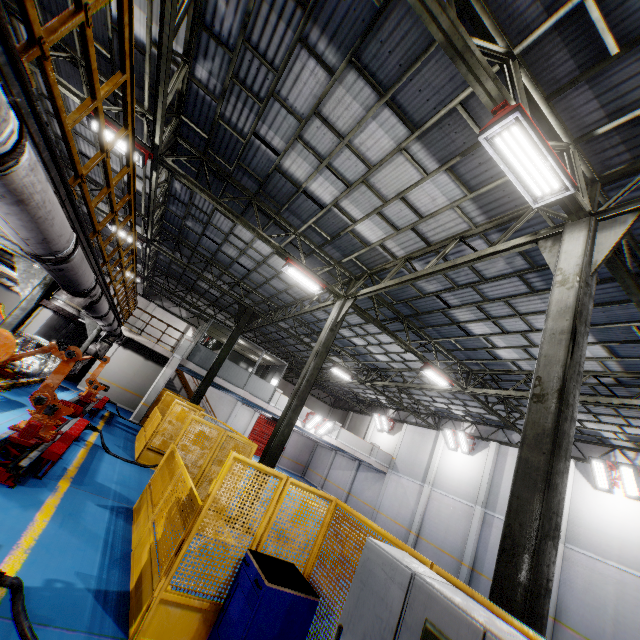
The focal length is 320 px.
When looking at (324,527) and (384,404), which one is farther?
(384,404)

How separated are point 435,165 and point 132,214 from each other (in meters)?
6.80

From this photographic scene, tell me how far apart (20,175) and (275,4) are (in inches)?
239

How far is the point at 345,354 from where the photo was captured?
69.3 feet

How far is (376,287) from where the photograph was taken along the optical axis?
1055 cm

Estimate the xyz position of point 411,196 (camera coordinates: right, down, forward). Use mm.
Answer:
(2319, -3130, 8109)

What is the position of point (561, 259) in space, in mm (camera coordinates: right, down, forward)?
(4059, -1017, 5379)

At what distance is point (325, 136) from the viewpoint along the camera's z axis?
7688 mm

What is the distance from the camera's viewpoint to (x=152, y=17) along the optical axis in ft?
22.9

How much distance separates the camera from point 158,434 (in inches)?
435

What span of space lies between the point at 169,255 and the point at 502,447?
22.2 m

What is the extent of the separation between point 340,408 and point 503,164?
109 ft

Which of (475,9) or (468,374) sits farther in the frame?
(468,374)

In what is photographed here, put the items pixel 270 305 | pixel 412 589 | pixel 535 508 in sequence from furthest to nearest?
pixel 270 305, pixel 535 508, pixel 412 589

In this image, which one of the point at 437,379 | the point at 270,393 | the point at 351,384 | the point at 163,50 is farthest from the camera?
the point at 351,384

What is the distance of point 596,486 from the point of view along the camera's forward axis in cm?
1513

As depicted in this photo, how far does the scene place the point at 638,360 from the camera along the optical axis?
9.72 m

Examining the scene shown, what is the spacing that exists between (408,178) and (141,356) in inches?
805

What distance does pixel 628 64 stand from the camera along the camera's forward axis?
4.54m

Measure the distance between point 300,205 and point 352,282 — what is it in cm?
359

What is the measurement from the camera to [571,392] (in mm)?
4316

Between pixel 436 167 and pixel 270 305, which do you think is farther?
pixel 270 305

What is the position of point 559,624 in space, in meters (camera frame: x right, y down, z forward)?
(10.32, 13.12, 13.79)
